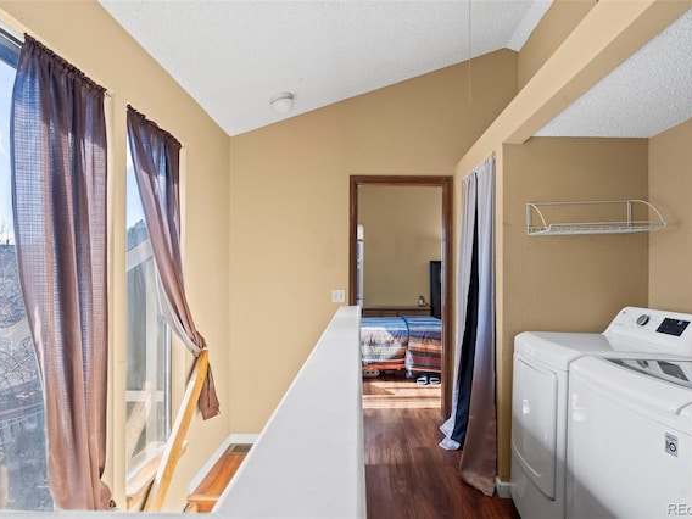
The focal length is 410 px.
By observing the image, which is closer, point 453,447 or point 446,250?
point 453,447

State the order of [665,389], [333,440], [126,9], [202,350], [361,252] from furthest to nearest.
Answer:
1. [361,252]
2. [202,350]
3. [126,9]
4. [665,389]
5. [333,440]

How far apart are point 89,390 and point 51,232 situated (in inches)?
24.7

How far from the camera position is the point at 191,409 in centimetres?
261

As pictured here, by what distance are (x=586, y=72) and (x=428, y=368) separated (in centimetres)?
371

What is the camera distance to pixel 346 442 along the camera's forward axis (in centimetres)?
50

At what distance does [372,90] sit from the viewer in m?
3.49

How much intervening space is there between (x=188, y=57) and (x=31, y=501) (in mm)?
2143

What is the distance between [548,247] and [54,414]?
2.44 m

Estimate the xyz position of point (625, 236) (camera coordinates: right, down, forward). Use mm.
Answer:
(1618, -130, 2324)

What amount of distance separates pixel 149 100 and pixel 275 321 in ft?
6.48

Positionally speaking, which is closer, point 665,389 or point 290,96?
point 665,389

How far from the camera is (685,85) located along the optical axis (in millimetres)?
1603

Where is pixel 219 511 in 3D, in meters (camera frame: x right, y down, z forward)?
(-0.11, 0.22, 0.37)

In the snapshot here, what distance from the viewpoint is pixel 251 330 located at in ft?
11.6

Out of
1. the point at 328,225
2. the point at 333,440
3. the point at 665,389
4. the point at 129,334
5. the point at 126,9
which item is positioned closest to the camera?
the point at 333,440

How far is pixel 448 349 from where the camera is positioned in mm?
3545

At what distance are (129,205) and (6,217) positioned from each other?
0.76m

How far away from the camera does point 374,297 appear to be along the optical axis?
690 centimetres

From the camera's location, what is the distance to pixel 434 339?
471 cm

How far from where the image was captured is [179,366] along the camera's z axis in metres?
2.67

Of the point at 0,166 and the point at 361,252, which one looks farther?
the point at 361,252

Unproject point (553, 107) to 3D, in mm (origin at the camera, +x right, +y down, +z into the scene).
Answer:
(933, -681, 1812)
